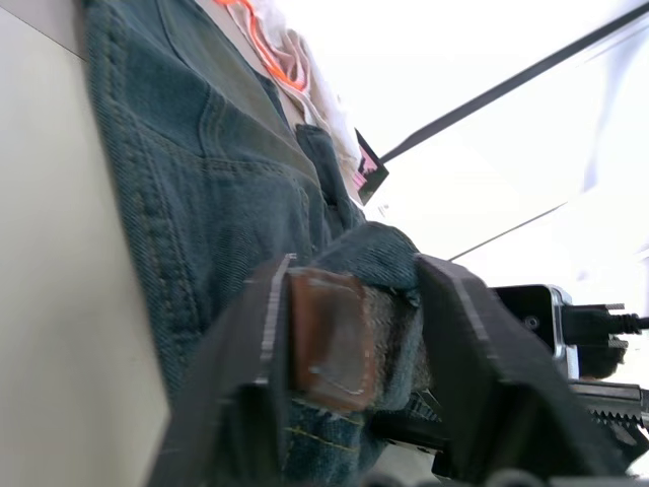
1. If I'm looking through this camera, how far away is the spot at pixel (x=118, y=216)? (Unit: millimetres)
approx. 139 mm
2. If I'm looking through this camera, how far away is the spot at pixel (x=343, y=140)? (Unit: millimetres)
approx. 700 mm
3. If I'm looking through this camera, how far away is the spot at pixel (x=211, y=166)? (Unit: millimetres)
approx. 199 mm
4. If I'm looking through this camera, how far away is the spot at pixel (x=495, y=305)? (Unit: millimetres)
approx. 75 mm
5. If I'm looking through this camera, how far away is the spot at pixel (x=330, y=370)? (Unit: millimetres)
approx. 87 mm
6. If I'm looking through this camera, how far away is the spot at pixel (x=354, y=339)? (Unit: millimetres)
approx. 91 mm
